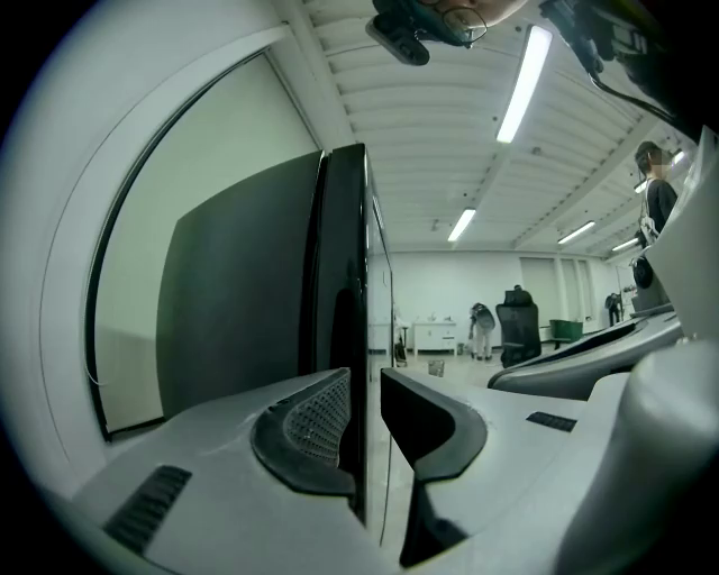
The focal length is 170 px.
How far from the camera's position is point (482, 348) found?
304.4 centimetres

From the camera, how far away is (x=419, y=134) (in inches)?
62.58

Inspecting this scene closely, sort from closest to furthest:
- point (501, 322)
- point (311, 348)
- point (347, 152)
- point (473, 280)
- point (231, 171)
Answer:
point (311, 348) → point (347, 152) → point (231, 171) → point (501, 322) → point (473, 280)

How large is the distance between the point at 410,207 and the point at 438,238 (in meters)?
1.502

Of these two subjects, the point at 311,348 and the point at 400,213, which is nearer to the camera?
the point at 311,348

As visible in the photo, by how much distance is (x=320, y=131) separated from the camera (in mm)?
1377

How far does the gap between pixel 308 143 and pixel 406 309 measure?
3.658 meters

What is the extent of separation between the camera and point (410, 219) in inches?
135.90

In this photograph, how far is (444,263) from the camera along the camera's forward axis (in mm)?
4093

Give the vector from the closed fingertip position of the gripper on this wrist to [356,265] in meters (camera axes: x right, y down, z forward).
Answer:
(-0.012, -0.069, 0.007)

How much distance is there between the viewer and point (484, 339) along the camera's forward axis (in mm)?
3030

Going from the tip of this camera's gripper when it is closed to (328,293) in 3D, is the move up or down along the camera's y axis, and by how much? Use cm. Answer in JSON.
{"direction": "up", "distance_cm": 4.9}

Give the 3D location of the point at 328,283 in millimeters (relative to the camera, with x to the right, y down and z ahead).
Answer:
(-24, -3, 118)

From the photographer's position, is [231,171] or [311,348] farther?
[231,171]

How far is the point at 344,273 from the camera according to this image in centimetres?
11.7

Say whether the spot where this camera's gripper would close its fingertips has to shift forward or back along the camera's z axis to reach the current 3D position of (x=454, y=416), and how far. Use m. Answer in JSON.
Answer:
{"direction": "back", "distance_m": 0.062}

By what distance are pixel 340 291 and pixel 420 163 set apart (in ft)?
9.040

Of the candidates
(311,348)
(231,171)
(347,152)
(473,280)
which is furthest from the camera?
(473,280)

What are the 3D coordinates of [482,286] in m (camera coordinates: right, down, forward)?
(3.045, -0.013, 3.775)

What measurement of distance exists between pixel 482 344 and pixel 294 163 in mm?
4134

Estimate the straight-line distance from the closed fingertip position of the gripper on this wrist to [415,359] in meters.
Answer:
3.895

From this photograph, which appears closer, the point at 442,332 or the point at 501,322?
the point at 501,322

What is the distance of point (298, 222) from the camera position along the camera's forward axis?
0.132 m

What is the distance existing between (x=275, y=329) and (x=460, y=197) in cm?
348.3

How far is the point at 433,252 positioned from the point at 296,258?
15.136ft

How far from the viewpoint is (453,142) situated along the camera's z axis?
1.602 meters

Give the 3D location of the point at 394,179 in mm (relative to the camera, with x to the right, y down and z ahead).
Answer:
(520, -1729, 2408)
